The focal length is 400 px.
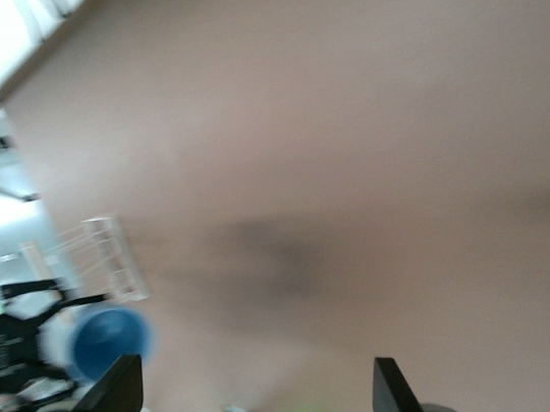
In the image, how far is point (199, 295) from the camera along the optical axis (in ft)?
2.810

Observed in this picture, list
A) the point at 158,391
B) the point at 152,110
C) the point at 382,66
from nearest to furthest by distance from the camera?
the point at 382,66
the point at 152,110
the point at 158,391

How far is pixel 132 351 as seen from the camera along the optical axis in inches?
17.53

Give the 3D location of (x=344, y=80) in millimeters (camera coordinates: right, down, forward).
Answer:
(81, -146, 462)

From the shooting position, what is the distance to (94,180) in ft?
3.189

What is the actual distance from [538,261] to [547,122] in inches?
5.63

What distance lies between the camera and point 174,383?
114.1 cm

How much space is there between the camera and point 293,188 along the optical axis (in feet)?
1.878

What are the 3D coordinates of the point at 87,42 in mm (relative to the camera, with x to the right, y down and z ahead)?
(-358, -312, 771)

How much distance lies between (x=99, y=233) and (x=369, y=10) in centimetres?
91.2

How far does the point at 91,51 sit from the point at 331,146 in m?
0.546

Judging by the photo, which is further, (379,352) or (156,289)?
(156,289)

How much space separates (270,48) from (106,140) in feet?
1.657

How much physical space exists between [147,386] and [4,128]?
3.049ft

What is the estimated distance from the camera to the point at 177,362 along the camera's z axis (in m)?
1.070

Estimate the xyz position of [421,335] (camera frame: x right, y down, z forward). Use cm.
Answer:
(19.9, 17.6, 52.0)

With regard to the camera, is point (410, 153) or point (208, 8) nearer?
point (410, 153)

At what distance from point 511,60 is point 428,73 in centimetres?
7.6

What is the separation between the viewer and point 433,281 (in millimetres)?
481

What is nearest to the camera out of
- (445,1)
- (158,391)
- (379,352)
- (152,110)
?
(445,1)

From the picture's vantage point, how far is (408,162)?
0.447 metres

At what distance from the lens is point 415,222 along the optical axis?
18.44 inches

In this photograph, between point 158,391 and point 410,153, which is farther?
point 158,391
